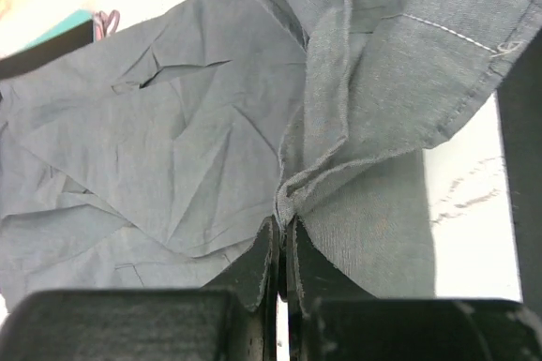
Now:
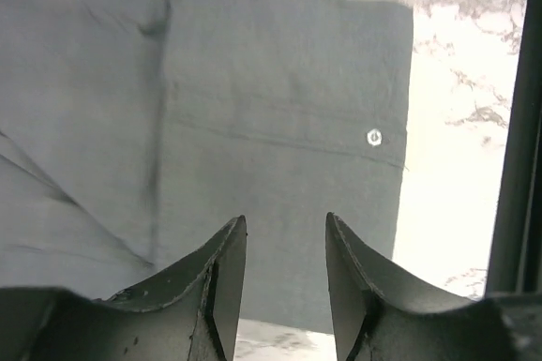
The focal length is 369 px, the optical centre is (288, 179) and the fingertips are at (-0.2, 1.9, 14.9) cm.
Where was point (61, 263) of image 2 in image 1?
[145, 270]
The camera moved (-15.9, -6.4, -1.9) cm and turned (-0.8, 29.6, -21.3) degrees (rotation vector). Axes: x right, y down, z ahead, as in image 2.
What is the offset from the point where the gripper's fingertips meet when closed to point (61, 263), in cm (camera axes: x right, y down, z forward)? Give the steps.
In image 1: (145, 270)
Lens distortion: small
Without the rotation = (145, 270) rotated by (0.8, -29.6, 21.3) degrees = (-200, 174)
Shift in x = -200 − 61 = -261 px
Pixels from centre = -200 − 288 = -488 px
Depth = (focal length × move right − pixels from centre × move ahead) / shift = (369 × (-15.9) − (-488) × (-1.9)) / (-261) = (-5867.1 − 927.2) / (-261) = -6794.3 / (-261) = 26.0 cm
Right of the camera ≈ -16.2 cm
Down from the camera ≈ 6.0 cm
From the fingertips = (right, down, depth) − fingertips = (-16.2, 6.0, 26.0) − (-0.2, 1.9, 14.9) = (-16.0, 4.1, 11.1) cm
If I closed now, would that point be between the fingertips? no
